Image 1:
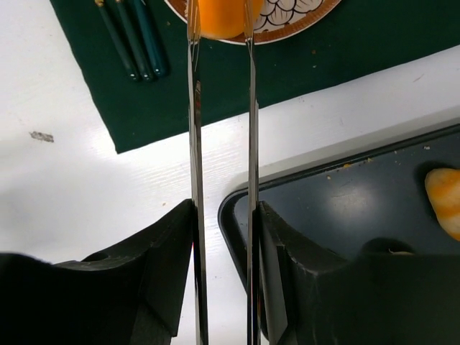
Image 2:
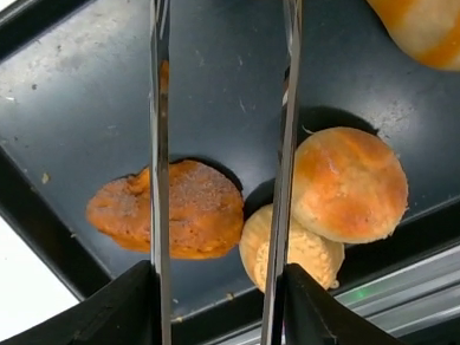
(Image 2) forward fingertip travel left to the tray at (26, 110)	13.6 centimeters.
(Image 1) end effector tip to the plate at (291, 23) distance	20.0 centimeters.
